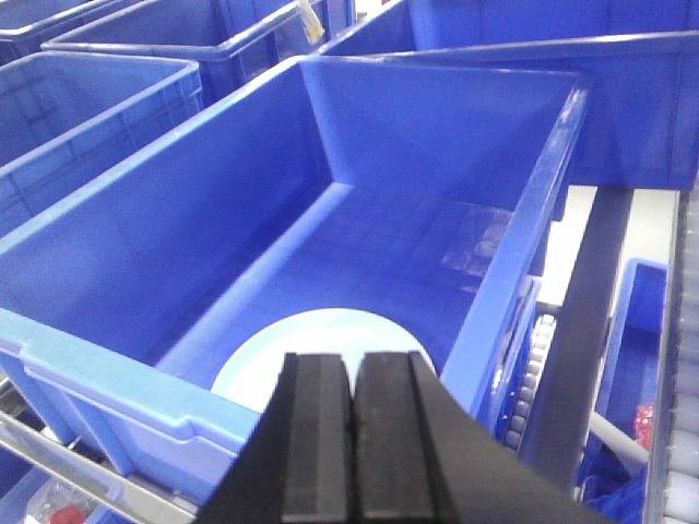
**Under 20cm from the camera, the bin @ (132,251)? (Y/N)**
N

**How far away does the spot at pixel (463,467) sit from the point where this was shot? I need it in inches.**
Approx. 3.0in

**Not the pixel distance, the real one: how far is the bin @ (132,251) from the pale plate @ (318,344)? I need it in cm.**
Approx. 18.3cm

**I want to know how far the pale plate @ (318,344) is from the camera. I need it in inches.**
Approx. 19.0in

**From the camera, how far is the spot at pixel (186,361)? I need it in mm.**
Approx. 497mm

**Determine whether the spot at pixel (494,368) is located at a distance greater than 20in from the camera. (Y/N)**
N

